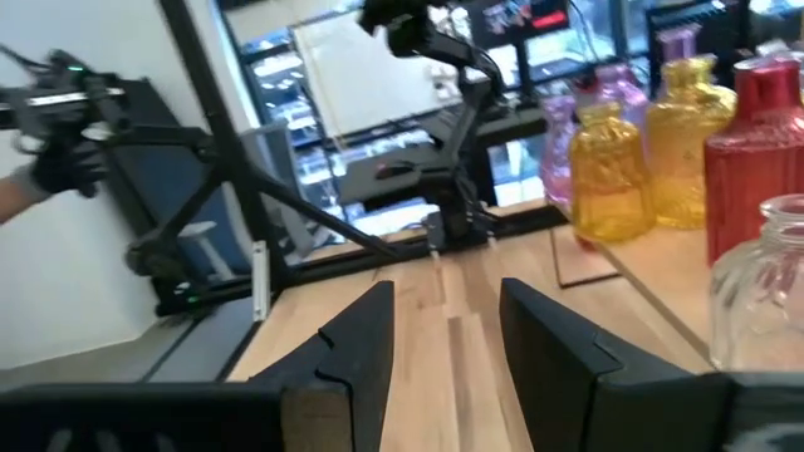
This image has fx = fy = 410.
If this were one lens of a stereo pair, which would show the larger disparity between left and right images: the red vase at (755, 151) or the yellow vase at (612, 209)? the red vase
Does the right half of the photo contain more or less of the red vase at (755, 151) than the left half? more
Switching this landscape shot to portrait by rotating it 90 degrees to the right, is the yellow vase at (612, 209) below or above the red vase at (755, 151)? above
